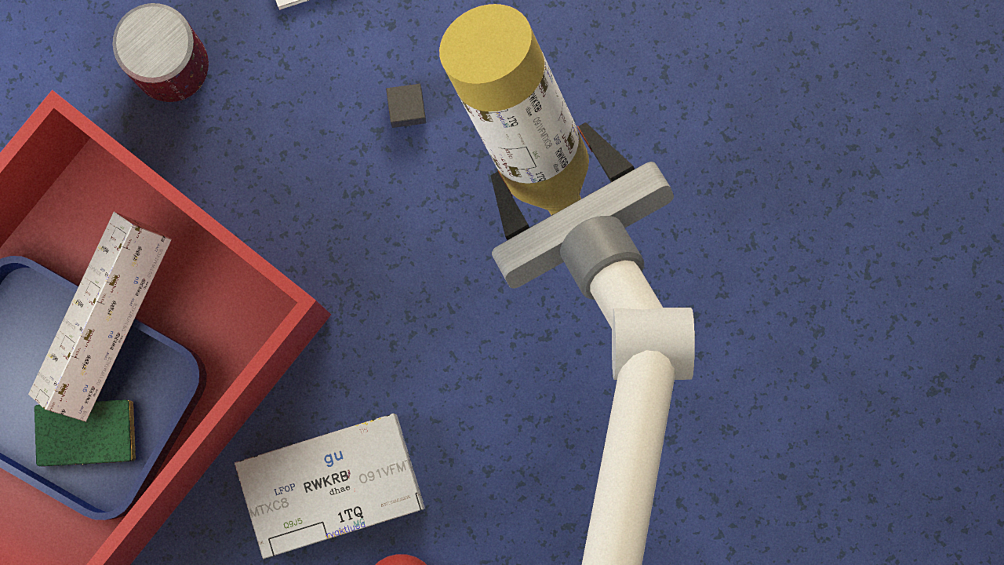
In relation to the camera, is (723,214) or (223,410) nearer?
(223,410)

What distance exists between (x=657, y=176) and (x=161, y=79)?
19.42 inches

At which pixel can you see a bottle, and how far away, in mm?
(515, 105), 1649 mm

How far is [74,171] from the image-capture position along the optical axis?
199.5 centimetres

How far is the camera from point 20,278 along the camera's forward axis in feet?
6.507

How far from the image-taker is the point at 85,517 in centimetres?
196.6

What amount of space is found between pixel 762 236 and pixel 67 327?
660 millimetres

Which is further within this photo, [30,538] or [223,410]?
[30,538]

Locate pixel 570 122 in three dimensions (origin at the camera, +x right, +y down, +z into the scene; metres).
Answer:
(0.057, -0.134, 1.729)

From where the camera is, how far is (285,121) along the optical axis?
2003 millimetres

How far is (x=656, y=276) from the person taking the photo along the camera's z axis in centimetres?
199.1

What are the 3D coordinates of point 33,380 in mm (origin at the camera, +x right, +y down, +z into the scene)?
(-446, 93, 1975)

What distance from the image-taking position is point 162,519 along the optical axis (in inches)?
76.41

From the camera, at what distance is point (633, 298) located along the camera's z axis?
1.638 meters

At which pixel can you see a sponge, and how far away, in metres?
[86,437], 1.941 metres

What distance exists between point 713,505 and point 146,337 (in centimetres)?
56.4

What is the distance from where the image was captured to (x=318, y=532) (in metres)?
1.910

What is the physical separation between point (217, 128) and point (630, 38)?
409 mm

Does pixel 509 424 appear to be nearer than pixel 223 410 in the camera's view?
No
